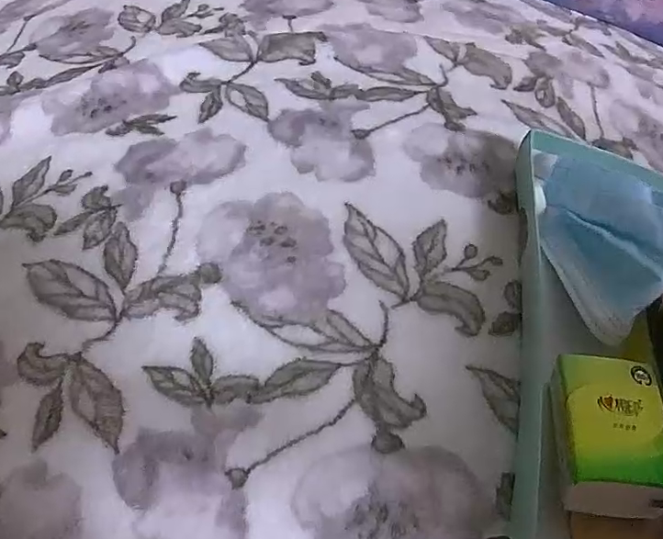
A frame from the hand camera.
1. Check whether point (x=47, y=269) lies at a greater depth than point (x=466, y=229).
Nope.
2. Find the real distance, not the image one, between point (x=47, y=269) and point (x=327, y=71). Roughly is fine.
Close to 21 cm.
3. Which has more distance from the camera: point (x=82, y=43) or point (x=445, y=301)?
Point (x=82, y=43), by depth.
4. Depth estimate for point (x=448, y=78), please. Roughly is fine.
35 cm.
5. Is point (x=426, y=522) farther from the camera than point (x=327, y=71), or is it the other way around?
Point (x=327, y=71) is further.
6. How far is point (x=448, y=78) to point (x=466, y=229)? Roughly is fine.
About 13 cm.
